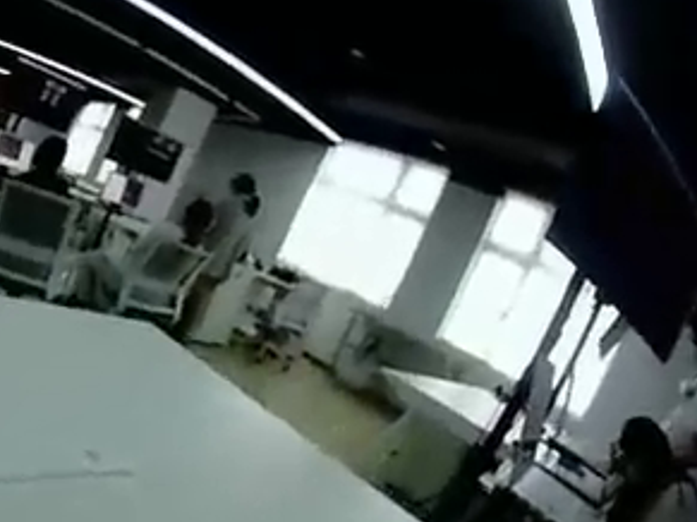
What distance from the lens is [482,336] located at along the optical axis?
16.212 feet

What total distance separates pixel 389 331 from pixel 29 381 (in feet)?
15.585

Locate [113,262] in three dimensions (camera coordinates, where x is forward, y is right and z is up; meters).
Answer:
(3.020, -1.489, 0.041)

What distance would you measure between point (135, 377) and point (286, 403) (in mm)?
3095

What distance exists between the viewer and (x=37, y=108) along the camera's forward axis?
285.2 cm

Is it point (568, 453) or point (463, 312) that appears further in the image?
point (463, 312)

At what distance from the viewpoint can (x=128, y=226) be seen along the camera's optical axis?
361.1 centimetres

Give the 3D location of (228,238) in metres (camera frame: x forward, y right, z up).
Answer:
(3.692, -0.875, 0.183)

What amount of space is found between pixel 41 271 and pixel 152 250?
0.726m

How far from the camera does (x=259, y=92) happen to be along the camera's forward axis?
20.173 feet

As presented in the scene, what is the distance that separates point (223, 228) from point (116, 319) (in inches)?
101.64

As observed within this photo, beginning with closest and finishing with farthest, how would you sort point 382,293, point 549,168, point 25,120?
point 25,120
point 549,168
point 382,293

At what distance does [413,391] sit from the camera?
2.265 meters

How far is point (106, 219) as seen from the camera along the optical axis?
3.595m

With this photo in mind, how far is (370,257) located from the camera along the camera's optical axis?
5729 mm

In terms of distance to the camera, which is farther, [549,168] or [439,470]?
[549,168]

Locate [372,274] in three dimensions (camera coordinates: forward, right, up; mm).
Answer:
(5655, 265, -142)

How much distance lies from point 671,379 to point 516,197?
94.92 inches

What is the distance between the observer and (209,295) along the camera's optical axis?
3813mm

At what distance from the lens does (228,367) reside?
403.0cm

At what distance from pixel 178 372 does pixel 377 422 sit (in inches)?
146.61

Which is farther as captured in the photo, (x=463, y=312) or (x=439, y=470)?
(x=463, y=312)

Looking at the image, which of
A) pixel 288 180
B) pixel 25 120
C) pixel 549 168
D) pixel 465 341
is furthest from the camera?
pixel 288 180
